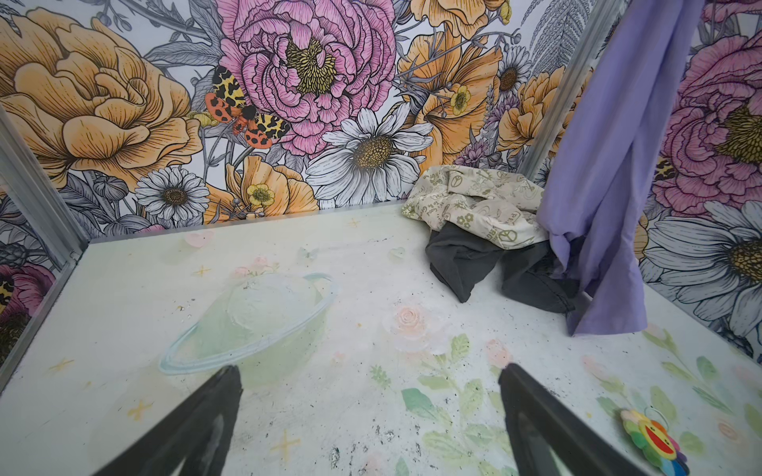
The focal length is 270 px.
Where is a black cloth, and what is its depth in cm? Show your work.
Location: (464, 256)
Edge pixels: (428, 257), (578, 286)
Apparent span = √((578 - 428)² + (286 - 257)²) = 153 px
Physical span ≈ 28.3 cm
Depth = focal length × physical span / apparent span = 270 × 28.3 / 153 = 49.9 cm
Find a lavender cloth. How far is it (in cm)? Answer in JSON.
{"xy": [601, 172], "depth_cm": 40.6}
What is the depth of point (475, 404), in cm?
37.2
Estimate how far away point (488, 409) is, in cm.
36.9
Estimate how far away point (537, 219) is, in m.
0.479
